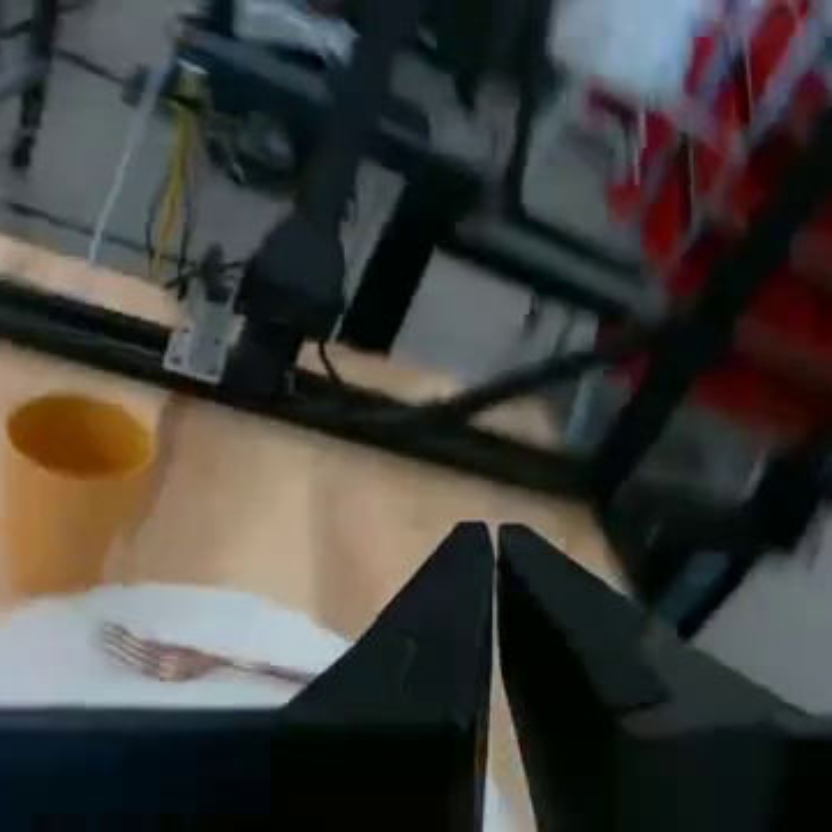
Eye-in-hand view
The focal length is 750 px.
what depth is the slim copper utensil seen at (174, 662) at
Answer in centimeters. 44cm
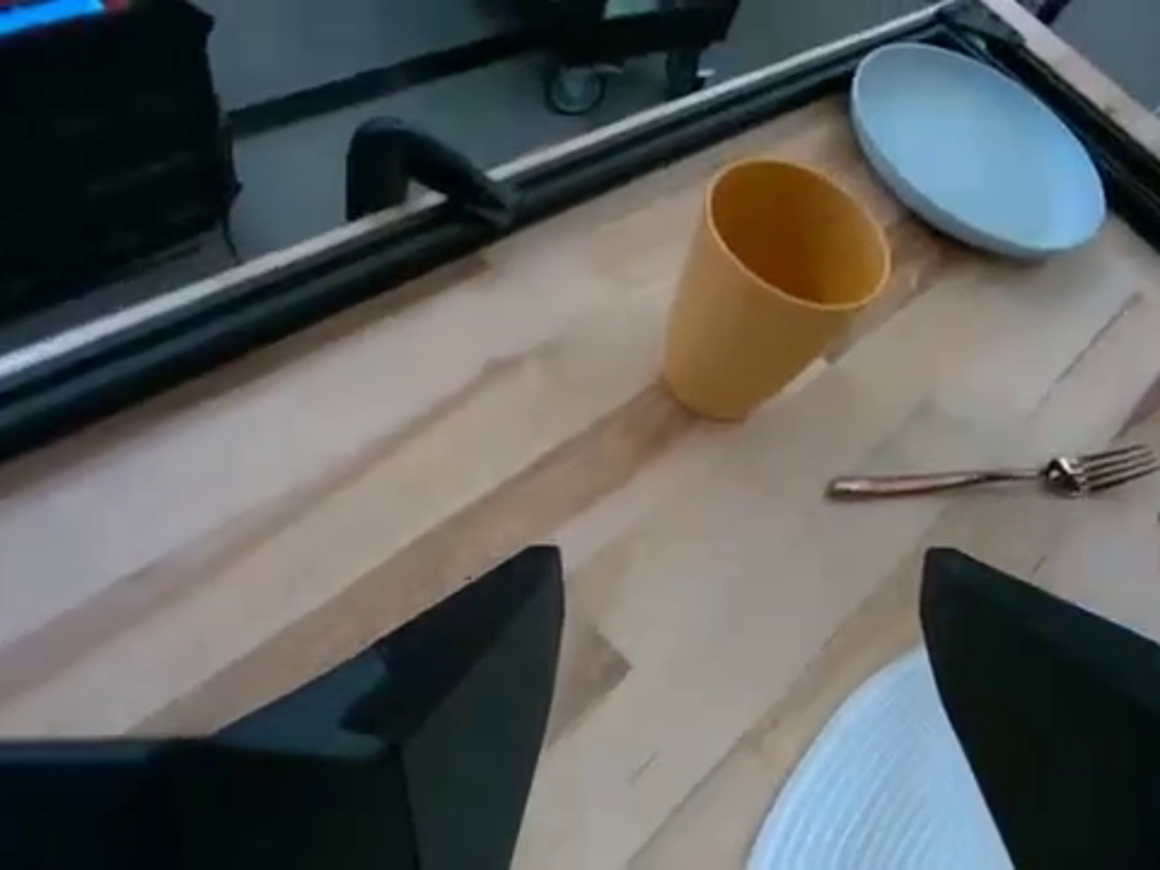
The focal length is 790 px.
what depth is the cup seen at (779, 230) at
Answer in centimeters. 34cm
